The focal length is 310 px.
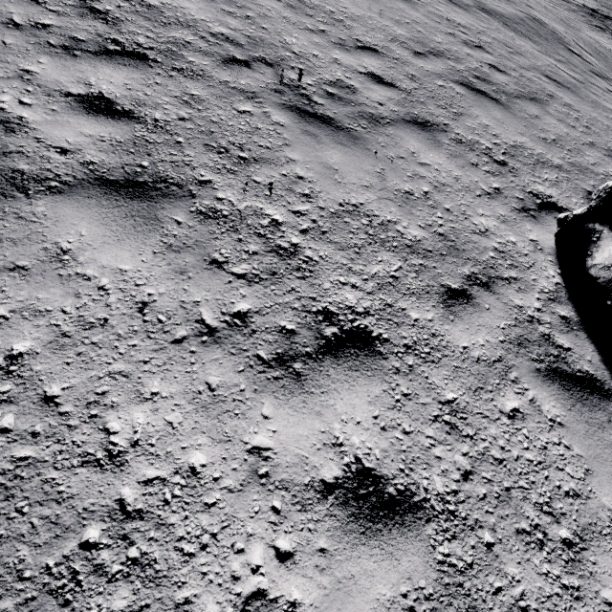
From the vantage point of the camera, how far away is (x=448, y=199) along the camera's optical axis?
12.6ft

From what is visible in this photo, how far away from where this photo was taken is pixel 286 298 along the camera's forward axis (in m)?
2.48

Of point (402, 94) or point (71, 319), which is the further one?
point (402, 94)

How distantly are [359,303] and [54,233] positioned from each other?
237 centimetres

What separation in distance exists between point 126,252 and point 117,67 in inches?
101

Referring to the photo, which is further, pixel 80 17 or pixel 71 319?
pixel 80 17

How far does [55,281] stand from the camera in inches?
80.6

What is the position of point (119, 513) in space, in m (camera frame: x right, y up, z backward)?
(-0.94, -1.05, -1.55)

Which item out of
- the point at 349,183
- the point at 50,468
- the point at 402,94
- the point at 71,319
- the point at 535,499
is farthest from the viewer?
the point at 402,94

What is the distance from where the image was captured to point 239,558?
5.18 feet

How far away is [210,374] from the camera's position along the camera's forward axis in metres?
2.02

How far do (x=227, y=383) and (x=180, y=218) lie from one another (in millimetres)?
1483

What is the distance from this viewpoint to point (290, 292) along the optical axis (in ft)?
8.29

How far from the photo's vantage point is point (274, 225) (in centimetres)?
285

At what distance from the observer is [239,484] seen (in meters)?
1.75

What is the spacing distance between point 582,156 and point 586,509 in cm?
638

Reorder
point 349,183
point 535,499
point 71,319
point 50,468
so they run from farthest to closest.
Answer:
1. point 349,183
2. point 535,499
3. point 71,319
4. point 50,468

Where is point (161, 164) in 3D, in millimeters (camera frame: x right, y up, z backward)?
(-1343, 1307, -2836)

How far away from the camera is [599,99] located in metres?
8.38

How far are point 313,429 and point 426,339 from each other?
4.21 ft

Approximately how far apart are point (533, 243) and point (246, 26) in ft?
17.0

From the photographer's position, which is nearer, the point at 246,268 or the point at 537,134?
the point at 246,268

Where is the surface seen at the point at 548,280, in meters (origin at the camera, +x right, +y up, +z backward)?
(2.80, 0.29, -3.53)
